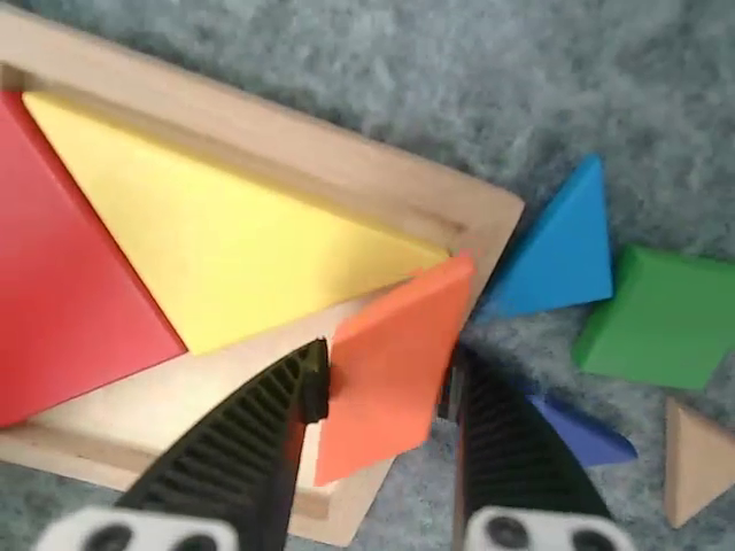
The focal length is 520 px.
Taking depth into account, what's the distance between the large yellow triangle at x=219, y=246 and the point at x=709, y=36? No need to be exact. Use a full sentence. Taking depth into account, the large yellow triangle at x=219, y=246 and the point at x=709, y=36 are 0.11 m apart.
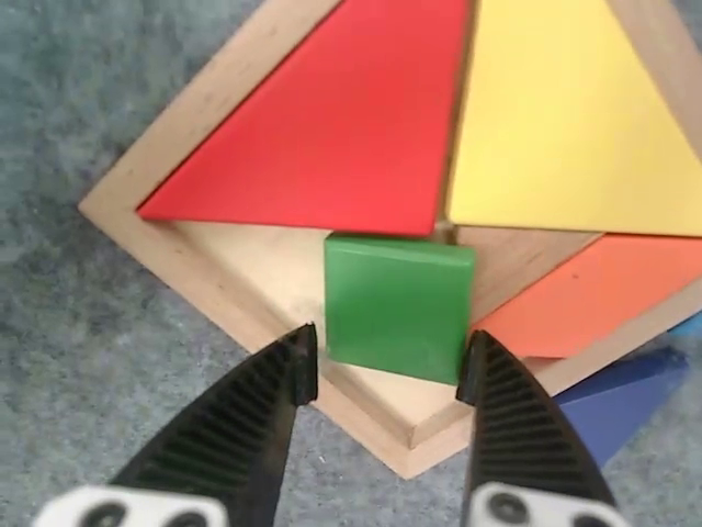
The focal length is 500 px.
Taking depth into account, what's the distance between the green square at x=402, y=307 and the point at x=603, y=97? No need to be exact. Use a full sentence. Taking depth into account, the green square at x=402, y=307 and the point at x=603, y=97 are 0.06 m apart.
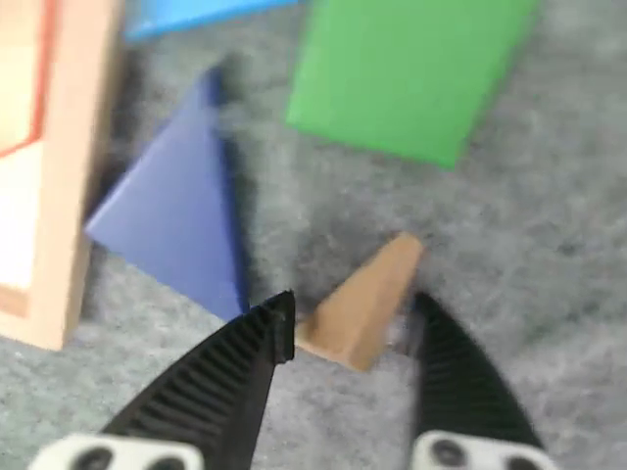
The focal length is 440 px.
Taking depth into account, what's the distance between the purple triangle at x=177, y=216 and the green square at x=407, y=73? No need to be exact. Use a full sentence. Taking depth into account, the purple triangle at x=177, y=216 and the green square at x=407, y=73 are 0.06 m apart.
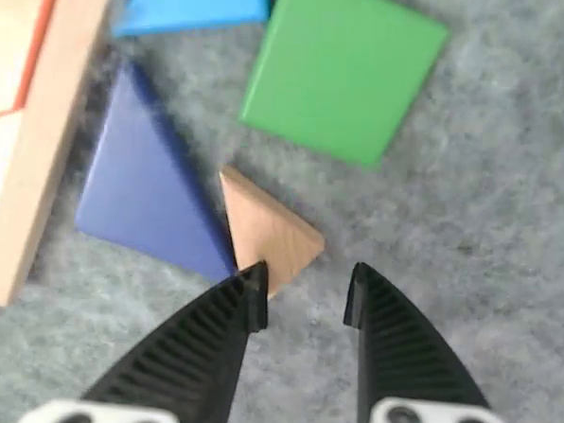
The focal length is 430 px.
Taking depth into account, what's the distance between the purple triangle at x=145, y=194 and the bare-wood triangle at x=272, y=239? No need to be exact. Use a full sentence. Taking depth into account, the purple triangle at x=145, y=194 and the bare-wood triangle at x=272, y=239 are 0.03 m apart.
